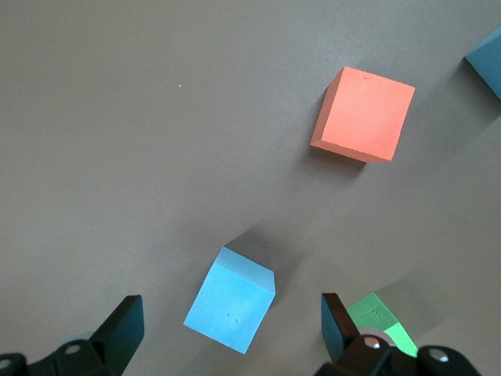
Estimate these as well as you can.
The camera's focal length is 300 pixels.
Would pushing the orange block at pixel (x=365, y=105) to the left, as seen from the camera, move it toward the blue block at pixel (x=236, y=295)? yes
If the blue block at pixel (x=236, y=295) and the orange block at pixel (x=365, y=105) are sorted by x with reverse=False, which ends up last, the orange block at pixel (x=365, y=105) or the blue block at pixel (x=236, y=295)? the orange block
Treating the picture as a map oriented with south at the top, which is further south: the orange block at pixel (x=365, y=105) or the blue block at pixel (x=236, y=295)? the orange block
